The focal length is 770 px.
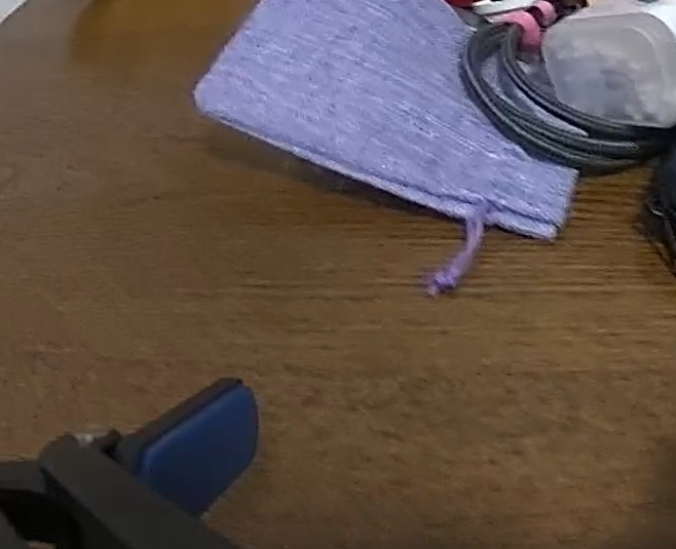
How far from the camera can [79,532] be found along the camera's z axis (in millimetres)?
92

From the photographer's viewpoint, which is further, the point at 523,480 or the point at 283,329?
the point at 283,329

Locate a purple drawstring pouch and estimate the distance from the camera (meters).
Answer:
[369,99], 0.266 meters

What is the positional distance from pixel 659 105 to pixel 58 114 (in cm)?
27.2

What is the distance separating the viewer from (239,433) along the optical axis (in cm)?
13.9

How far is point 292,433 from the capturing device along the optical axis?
0.675 ft

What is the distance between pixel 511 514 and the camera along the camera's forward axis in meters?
0.18

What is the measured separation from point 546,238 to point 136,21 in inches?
11.51

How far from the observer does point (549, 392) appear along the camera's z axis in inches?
8.02

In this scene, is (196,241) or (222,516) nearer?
(222,516)

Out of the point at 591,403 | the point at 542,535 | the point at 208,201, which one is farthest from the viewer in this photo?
the point at 208,201

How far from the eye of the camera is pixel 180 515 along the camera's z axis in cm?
8.3

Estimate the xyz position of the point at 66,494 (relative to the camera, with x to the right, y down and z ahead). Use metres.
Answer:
(-0.035, 0.027, 0.089)

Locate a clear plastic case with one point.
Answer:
(672, 52)

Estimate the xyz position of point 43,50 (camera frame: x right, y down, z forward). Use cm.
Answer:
(-17.8, -12.4, 41.1)

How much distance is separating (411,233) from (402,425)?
78 millimetres

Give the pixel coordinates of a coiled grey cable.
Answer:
(538, 109)

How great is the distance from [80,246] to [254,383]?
0.10 meters

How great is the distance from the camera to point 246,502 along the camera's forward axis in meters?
0.19

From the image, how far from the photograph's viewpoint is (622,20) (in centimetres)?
23.5
